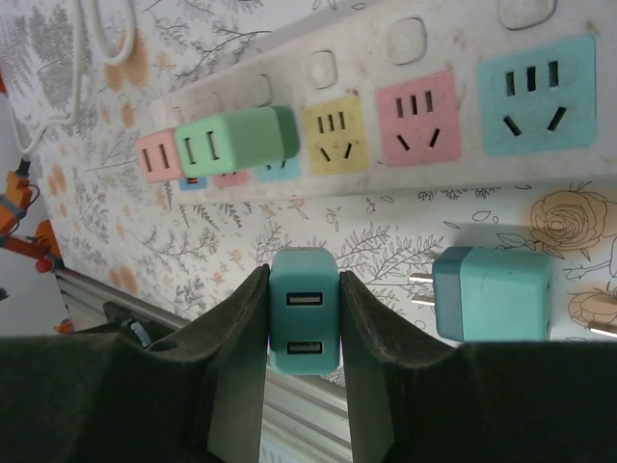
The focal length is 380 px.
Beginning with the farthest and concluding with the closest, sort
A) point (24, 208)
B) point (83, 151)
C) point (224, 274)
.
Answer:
point (24, 208)
point (83, 151)
point (224, 274)

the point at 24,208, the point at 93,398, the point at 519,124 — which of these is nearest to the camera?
the point at 93,398

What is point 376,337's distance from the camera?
82 mm

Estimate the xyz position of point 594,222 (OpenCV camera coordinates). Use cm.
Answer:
(11.4, -0.3, 15.1)

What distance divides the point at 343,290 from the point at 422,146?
2.85 inches

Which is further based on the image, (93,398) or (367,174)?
(367,174)

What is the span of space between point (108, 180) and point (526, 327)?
42.0 cm

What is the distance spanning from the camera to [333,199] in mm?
230

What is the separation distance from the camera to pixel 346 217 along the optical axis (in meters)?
0.228

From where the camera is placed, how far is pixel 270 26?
0.221 metres

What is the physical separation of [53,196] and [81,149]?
0.161 metres

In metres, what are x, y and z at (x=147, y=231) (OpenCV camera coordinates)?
(-0.170, 0.001, 0.394)

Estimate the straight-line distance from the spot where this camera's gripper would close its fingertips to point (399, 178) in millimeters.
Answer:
60

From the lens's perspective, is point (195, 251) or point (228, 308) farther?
point (195, 251)

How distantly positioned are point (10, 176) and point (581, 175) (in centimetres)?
76.0

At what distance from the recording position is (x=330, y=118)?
0.179 meters

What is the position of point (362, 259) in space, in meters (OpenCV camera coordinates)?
(0.031, 0.018, 0.231)

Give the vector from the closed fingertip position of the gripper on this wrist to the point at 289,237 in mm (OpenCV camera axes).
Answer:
(-13, -14, 115)

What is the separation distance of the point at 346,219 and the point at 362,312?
0.133m

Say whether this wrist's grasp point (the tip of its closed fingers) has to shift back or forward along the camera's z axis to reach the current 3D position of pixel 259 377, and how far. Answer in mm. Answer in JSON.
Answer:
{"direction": "back", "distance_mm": 51}

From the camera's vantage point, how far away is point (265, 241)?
281 millimetres

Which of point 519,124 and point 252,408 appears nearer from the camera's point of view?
point 252,408

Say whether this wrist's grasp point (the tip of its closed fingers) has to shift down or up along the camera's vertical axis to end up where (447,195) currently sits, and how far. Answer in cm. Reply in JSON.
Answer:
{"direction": "up", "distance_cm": 3.6}

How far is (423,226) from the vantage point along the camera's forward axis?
7.81 inches

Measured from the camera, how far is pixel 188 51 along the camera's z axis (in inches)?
10.70

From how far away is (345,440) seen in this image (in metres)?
0.296

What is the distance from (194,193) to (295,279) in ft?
0.528
